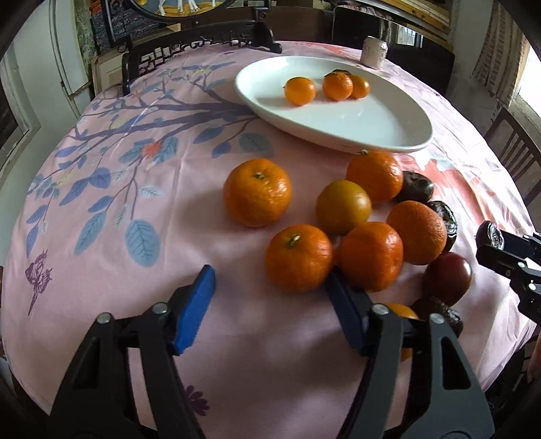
**Question:** Judging from the image, how far is the surface at x=275, y=154 from the surface at x=289, y=375 in metres? Digits only.
**Answer:** 0.167

**Question:** Guess how far the surface at x=441, y=169 is from the lens. Measure in metres. Digits only.
**Answer:** 0.185

**Question:** Is the camera more than 0.3 meters away from the surface at x=275, y=154? True or false?
**Answer:** False

**Question:** Range to the surface at x=369, y=96 in metres? Digits only.
**Answer:** 0.256

**Question:** How much more depth does the surface at x=373, y=199 have than the surface at x=289, y=375 in metres? Digits only.
**Answer:** 0.044

**Question:** Can you measure the surface at x=213, y=347 to the surface at x=373, y=199 in metres? Digits only.
**Answer:** 0.138

**Question:** From where this photo was taken, how far away is the surface at x=213, y=347 in metres? Digits only.
**Answer:** 0.096

